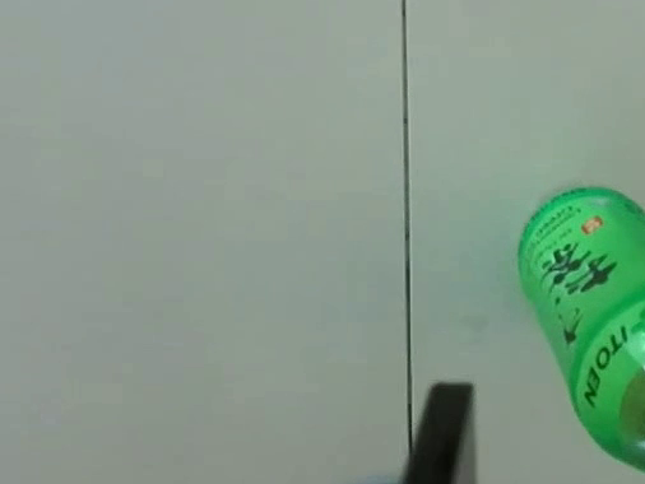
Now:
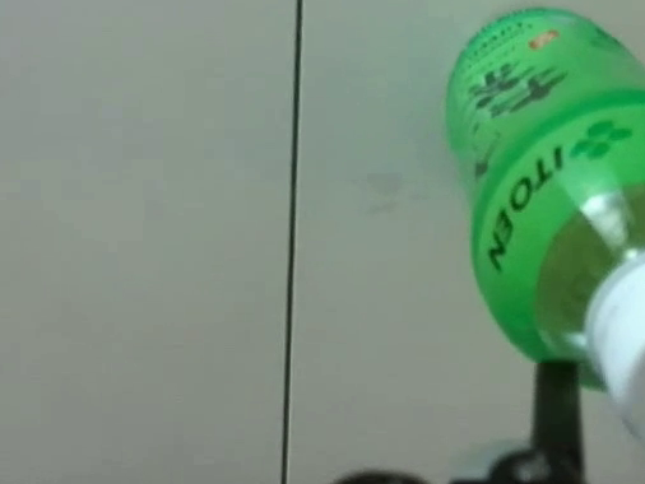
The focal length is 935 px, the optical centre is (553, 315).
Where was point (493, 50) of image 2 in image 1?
[554, 230]
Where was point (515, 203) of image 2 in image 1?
[600, 363]
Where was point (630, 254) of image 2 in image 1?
out of view
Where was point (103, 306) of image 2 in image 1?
[274, 437]
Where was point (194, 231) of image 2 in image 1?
[338, 374]
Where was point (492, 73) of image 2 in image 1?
[558, 251]
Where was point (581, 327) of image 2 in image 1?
out of view
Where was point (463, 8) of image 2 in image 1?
[525, 194]
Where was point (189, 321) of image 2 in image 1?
[336, 441]
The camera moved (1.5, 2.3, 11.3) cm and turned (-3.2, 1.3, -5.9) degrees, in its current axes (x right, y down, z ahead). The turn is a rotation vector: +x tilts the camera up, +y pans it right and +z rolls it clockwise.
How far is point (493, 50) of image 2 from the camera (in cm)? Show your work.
Match in image 1: (554, 230)
Lens distortion: small
Without the rotation = (554, 230) rotated by (3.2, -1.3, 5.9) degrees = (544, 177)
Parallax in y = 177 − 50 = 127 px
Pixels from centre = 177 − 315 = -138 px
Depth = (focal length × move down − pixels from centre × move ahead) / parallax = (935 × 2.3 − (-138) × 11.3) / 127 = (2150.5 − (-1559.4)) / 127 = 3709.9 / 127 = 29.2 cm
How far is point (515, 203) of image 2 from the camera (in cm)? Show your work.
Match in image 1: (600, 363)
Lens distortion: small
Without the rotation = (600, 363) rotated by (3.2, -1.3, 5.9) degrees = (576, 314)
Parallax in y = 314 − 203 = 111 px
Pixels from centre = 314 − 315 = -1 px
Depth = (focal length × move down − pixels from centre × move ahead) / parallax = (935 × 2.3 − (-1) × 11.3) / 111 = (2150.5 − (-11.3)) / 111 = 2161.8 / 111 = 19.5 cm
